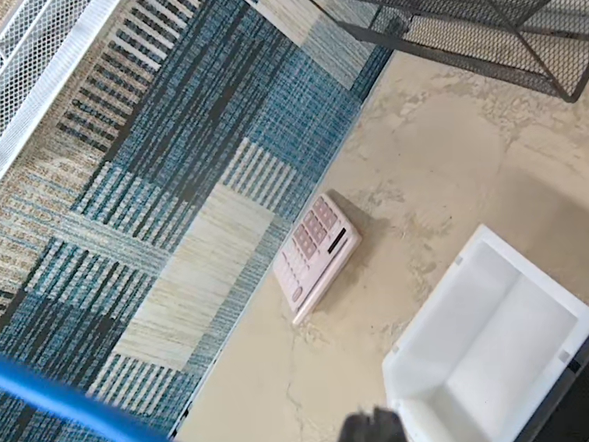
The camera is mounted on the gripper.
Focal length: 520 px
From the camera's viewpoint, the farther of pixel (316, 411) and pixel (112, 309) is pixel (112, 309).
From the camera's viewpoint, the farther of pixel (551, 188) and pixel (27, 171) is pixel (27, 171).
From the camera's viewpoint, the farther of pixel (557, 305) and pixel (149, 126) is pixel (149, 126).
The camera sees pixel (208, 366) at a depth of 867 mm.
